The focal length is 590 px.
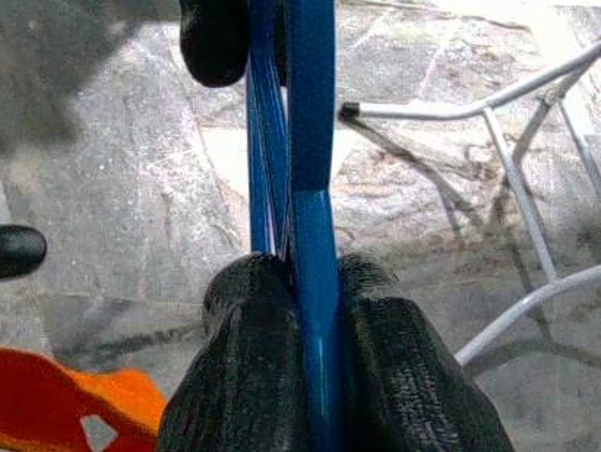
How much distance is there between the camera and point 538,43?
57.57 inches

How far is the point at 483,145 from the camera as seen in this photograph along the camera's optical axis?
4.048 feet

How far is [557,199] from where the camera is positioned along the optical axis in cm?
127.3

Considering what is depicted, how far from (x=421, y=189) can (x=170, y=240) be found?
0.494 metres

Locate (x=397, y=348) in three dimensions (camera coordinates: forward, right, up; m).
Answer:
(0.067, 0.011, -0.014)

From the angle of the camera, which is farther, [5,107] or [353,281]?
[5,107]

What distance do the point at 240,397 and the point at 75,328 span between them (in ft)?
2.453

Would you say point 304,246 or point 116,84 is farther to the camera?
point 116,84

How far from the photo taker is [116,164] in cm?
86.0

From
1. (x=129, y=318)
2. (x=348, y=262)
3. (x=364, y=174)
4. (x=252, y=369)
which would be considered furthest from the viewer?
(x=364, y=174)

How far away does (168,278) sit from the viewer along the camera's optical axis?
2.706 feet

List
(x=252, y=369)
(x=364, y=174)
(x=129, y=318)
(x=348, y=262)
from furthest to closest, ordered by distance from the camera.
(x=364, y=174), (x=129, y=318), (x=348, y=262), (x=252, y=369)

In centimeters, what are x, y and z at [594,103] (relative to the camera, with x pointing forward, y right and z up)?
(147.8, 69.2, 28.8)

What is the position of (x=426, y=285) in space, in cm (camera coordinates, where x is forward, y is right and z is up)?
(103.2, 21.3, -10.4)

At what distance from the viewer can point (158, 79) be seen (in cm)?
95.0

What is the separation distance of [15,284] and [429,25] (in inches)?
38.81

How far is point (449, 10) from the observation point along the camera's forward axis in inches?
53.44

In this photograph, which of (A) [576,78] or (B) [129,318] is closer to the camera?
(B) [129,318]

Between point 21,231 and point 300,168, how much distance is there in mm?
751

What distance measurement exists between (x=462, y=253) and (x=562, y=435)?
35.5cm

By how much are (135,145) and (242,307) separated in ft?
2.808

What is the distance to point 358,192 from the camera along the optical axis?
1.045 meters

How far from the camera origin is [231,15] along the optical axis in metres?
0.146
